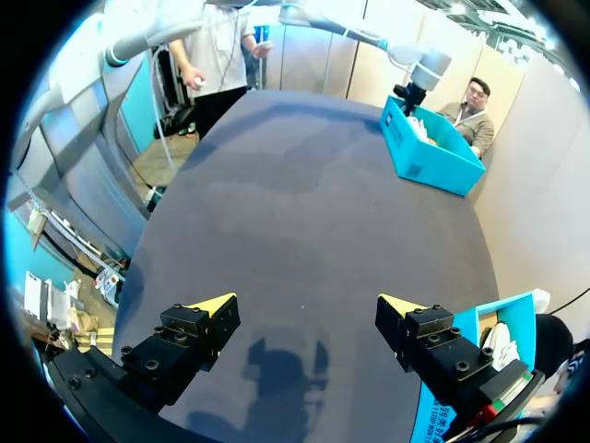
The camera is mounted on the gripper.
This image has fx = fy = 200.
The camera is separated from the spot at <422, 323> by 2.6 inches.
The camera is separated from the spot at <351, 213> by 16.9 inches.
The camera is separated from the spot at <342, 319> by 12.0 inches.
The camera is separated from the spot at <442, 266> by 14.8 inches.
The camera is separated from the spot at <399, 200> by 18.5 inches.
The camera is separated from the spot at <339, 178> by 19.2 inches.
